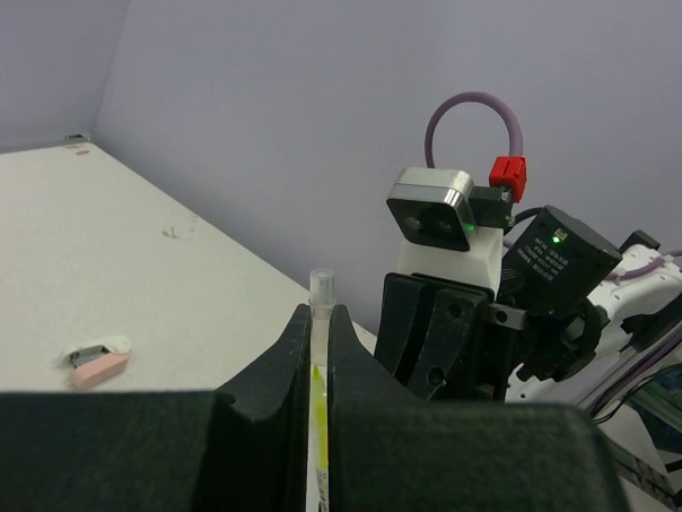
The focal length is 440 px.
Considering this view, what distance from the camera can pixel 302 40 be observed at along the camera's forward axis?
0.697 m

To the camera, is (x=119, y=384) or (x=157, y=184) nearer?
(x=119, y=384)

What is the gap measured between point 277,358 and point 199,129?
0.775 metres

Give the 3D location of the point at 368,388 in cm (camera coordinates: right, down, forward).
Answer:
(0.5, 2.5, 8.2)

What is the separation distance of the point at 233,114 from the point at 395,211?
616 mm

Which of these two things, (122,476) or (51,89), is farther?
(51,89)

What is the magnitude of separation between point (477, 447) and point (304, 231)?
773 millimetres

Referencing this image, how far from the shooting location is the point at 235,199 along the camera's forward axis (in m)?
0.818

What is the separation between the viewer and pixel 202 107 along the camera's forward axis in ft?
2.559

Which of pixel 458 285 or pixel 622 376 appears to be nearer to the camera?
pixel 458 285

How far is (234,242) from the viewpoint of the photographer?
0.790 metres

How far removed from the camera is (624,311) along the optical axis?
40.8 cm

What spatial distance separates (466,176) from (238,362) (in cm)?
16.0

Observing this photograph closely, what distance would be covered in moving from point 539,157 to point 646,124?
0.454ft

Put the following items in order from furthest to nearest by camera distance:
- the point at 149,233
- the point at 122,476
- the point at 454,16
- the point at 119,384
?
the point at 149,233, the point at 454,16, the point at 119,384, the point at 122,476

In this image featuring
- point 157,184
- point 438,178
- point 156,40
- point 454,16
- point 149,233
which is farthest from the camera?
point 157,184

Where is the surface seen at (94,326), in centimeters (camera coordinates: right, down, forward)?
(-28.3, 8.0, 50.2)

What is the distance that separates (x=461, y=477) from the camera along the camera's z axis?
3.2 centimetres

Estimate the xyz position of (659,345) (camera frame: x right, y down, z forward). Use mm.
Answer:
(493, 138, 667)

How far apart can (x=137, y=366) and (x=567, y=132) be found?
64.3 centimetres

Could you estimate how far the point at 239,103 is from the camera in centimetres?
75.9

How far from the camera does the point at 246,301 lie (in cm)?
67.8

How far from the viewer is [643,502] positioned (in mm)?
30
